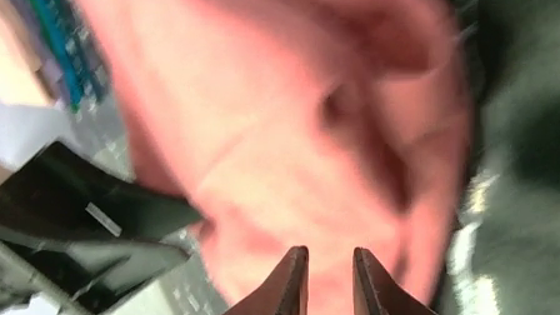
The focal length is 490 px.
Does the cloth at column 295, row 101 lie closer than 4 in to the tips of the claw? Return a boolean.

True

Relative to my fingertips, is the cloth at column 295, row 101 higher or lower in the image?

Higher

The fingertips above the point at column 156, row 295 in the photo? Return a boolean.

True

